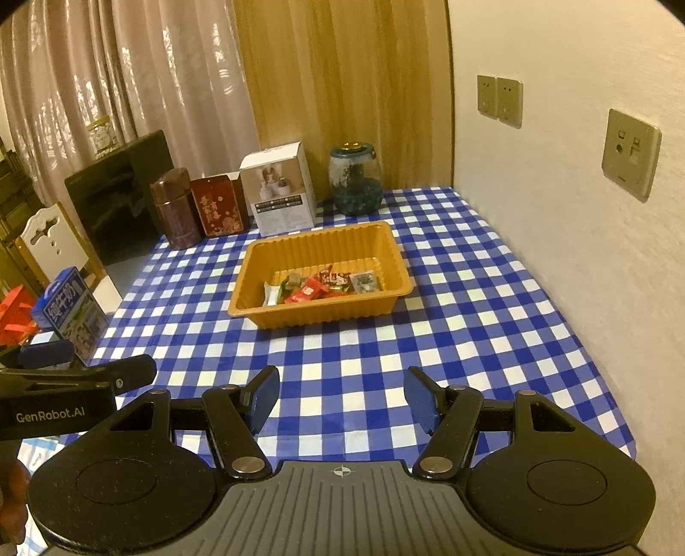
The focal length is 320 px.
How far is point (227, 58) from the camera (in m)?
1.155
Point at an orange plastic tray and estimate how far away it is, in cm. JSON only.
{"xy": [358, 248], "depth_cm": 61.0}
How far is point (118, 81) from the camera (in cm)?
107.0
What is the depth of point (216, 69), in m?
1.194
